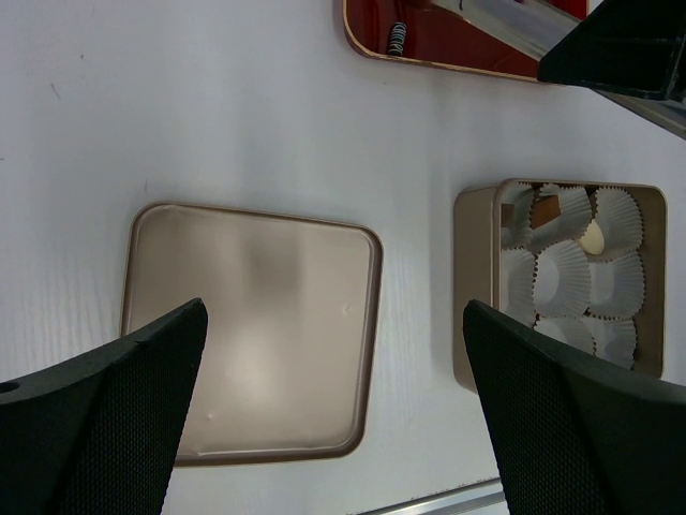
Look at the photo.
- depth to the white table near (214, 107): 30.4 cm
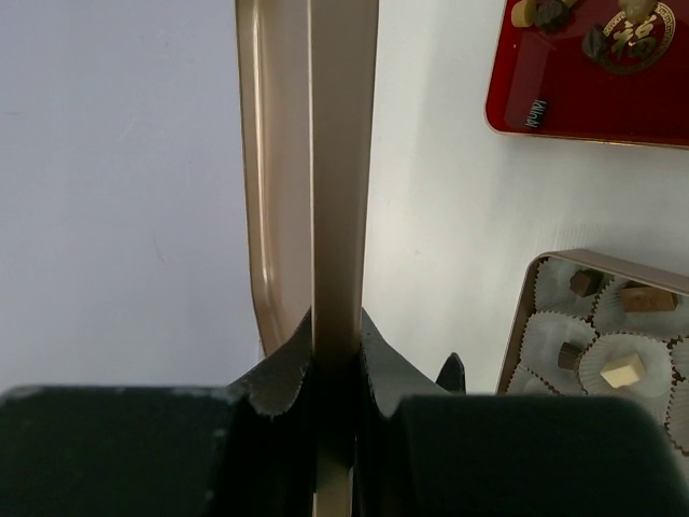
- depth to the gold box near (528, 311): 40.1 cm
